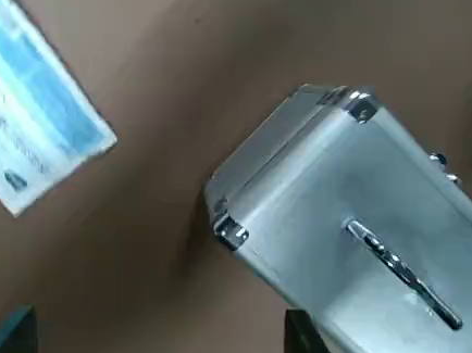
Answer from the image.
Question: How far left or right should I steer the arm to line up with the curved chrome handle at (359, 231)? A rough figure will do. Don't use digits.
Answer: right by five inches

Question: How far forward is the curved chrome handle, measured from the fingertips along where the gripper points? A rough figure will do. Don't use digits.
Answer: six inches

